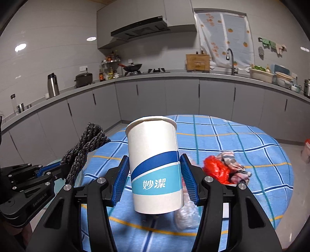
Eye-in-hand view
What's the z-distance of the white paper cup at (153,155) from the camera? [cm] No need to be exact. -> ~10 cm
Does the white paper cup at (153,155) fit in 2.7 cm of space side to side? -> No
